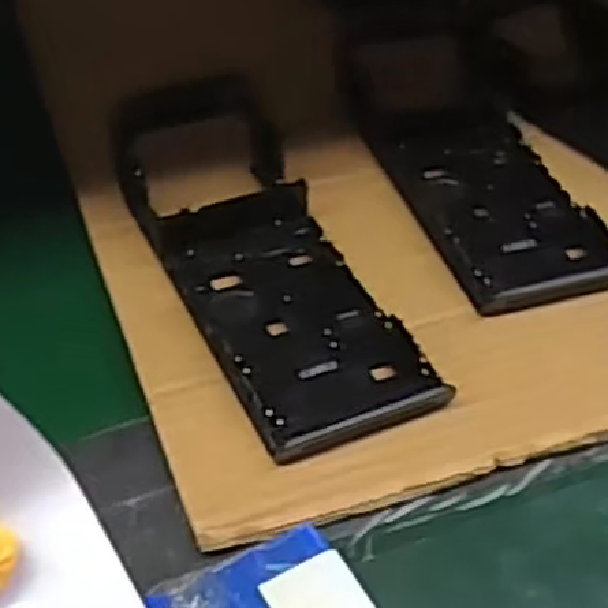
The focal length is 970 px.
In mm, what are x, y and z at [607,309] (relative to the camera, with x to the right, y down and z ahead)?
(133, 3, 428)

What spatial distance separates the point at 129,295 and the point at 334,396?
11.5 cm

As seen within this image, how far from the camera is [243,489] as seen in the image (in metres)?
0.356

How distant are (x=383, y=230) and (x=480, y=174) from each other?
0.227 ft

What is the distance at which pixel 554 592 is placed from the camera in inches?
13.36

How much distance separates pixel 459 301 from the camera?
0.431 metres

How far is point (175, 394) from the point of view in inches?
15.49

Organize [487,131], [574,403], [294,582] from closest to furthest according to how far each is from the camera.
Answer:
1. [294,582]
2. [574,403]
3. [487,131]

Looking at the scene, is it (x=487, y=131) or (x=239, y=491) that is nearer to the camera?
(x=239, y=491)

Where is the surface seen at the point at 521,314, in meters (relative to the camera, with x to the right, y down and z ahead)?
(0.095, 0.005, 0.427)

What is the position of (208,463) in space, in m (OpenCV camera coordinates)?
(-0.037, 0.061, 0.366)

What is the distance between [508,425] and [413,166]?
0.580 ft

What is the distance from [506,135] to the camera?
52.1 centimetres

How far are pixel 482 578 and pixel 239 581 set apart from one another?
0.087m

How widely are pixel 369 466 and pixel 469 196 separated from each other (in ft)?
0.583

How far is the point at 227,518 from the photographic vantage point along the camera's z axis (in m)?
0.347

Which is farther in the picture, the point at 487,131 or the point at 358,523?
the point at 487,131

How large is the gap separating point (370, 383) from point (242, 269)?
0.301ft

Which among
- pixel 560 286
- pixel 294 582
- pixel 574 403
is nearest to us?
pixel 294 582

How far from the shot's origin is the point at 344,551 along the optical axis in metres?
0.346

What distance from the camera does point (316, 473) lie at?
361 mm

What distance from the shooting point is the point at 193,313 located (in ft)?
1.398

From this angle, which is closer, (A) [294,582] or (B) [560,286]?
(A) [294,582]
